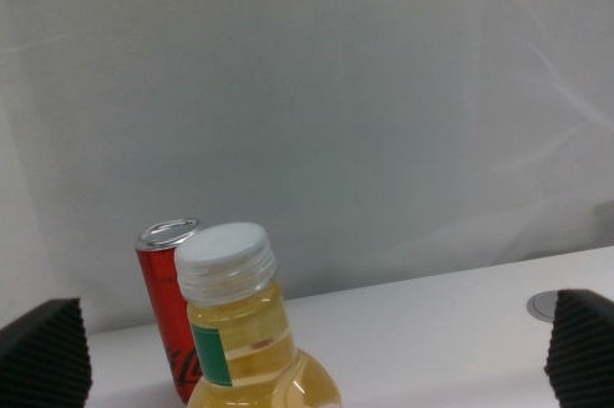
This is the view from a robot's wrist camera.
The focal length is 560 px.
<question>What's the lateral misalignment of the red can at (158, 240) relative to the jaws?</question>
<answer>Roughly 115mm to the left for the red can at (158, 240).</answer>
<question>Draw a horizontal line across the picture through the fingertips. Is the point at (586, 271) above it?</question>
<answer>Yes.</answer>
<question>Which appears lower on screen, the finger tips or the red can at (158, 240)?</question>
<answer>The finger tips are lower in the image.</answer>
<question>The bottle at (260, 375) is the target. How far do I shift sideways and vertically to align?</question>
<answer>Move 21mm to the left and 73mm down to align with the bottle at (260, 375).</answer>
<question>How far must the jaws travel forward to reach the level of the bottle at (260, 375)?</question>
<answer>Still 80mm.</answer>
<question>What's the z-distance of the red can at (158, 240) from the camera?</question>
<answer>Roughly 431mm.</answer>
